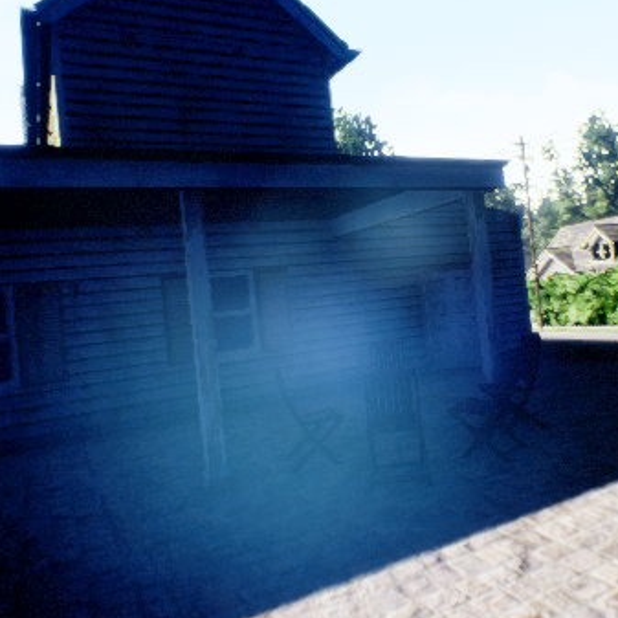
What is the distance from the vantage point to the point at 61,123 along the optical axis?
10.3 m

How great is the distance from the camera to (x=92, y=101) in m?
10.5

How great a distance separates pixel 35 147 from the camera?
5.38 metres

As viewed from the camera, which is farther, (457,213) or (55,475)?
(457,213)

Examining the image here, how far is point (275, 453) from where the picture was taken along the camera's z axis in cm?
751

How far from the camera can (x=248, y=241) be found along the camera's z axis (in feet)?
37.8

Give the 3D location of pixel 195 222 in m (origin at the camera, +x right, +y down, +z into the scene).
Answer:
(-1.18, -0.93, 6.32)

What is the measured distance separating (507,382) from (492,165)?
304cm

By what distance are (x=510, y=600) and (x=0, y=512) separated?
17.6 ft

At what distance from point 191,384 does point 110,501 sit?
4658mm

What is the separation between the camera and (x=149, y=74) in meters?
10.9

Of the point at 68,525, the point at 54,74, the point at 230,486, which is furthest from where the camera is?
the point at 54,74

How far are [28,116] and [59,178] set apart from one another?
1012 centimetres

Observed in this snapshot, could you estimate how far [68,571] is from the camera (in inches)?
188

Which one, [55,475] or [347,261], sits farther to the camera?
[347,261]

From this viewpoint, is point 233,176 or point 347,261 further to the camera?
point 347,261

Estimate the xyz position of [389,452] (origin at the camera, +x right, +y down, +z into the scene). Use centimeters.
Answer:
(97, 166, 692)

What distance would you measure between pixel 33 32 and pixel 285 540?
9346 mm

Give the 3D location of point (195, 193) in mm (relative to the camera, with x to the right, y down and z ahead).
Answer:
(-1181, -1244, 6324)

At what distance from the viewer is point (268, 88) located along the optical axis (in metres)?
11.7

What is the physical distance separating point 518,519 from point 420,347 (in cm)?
861

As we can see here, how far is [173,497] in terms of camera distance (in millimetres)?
6271

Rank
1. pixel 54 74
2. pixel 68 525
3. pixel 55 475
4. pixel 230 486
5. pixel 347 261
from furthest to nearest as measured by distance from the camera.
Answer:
pixel 347 261 → pixel 54 74 → pixel 55 475 → pixel 230 486 → pixel 68 525
